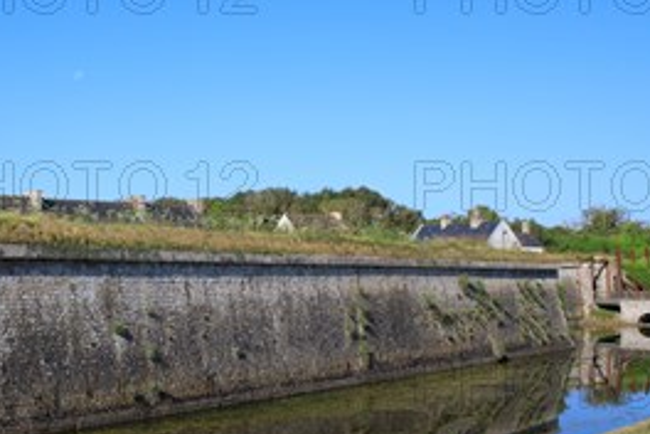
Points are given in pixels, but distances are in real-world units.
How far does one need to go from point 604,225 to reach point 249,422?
230 feet

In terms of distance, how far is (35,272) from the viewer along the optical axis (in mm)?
17150

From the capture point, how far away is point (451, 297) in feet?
107

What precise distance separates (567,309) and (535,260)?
6255 millimetres

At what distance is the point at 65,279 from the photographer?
17.8m

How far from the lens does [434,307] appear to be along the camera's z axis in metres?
30.9

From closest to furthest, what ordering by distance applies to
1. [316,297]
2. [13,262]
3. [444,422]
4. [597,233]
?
[13,262]
[444,422]
[316,297]
[597,233]

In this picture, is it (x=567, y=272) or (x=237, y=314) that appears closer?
(x=237, y=314)

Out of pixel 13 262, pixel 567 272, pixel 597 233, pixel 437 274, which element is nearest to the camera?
pixel 13 262

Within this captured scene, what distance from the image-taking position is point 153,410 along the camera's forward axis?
61.4 feet

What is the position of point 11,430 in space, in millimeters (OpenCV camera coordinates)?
(-5544, 3797, 15751)

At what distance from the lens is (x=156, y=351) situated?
63.6 feet

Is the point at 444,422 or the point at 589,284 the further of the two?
the point at 589,284

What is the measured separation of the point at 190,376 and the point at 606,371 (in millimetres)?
16560

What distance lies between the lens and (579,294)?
5004 cm

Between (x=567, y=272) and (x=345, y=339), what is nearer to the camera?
(x=345, y=339)

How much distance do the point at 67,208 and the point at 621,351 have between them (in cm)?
2246

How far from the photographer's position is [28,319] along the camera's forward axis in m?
16.7

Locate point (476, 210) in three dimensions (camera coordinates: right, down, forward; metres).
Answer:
(12.38, -0.42, 81.47)

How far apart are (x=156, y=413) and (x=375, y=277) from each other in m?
11.2

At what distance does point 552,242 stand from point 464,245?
28.1 meters

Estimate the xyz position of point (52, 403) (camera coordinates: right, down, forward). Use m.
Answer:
(-5.05, 3.48, 16.69)

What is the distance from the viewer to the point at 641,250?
61.3 meters
